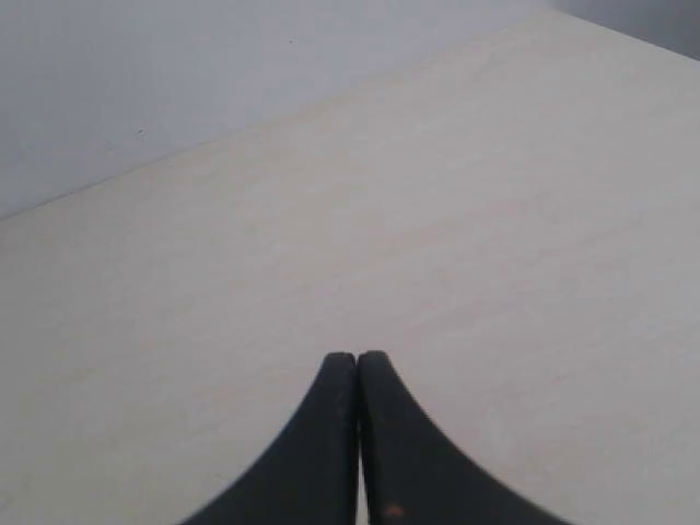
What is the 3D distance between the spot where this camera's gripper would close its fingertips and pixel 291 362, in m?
0.234

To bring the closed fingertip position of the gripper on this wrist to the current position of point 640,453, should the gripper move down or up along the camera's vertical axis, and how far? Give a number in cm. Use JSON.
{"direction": "down", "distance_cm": 6.4}

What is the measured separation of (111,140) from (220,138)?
0.392ft

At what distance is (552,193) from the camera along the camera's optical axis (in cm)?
40.6

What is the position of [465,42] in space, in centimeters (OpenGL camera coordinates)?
(14.5, 24.7, -67.4)

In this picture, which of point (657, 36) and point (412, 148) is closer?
point (412, 148)

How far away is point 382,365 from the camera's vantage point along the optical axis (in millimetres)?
106

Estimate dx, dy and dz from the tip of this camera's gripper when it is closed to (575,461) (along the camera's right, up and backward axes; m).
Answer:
(0.105, -0.069, -0.135)

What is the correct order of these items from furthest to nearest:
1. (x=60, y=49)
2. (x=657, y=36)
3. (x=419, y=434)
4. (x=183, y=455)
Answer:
(x=657, y=36)
(x=60, y=49)
(x=183, y=455)
(x=419, y=434)

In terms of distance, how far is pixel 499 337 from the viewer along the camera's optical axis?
319 millimetres

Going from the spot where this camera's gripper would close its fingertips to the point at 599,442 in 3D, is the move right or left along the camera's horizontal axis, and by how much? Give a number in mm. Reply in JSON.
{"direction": "right", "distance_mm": 118}

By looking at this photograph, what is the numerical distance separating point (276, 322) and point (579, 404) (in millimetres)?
198

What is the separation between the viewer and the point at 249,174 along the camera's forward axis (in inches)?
21.79

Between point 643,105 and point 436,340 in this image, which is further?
point 643,105

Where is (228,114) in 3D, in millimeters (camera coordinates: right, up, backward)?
(-142, 149, -635)

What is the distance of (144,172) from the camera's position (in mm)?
623

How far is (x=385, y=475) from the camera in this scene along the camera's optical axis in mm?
72

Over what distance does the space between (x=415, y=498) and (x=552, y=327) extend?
27.3 centimetres

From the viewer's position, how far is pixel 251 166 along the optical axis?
56.5 cm

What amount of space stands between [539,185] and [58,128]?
499 millimetres

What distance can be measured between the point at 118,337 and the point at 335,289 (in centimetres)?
17.0

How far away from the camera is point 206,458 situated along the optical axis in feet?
1.014

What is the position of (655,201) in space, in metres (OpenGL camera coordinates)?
(0.209, 0.027, -0.371)

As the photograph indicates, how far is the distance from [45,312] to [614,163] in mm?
476

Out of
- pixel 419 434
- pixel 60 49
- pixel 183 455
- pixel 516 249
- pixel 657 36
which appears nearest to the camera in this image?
pixel 419 434

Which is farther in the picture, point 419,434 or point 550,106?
point 550,106

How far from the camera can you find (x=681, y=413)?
0.848 feet
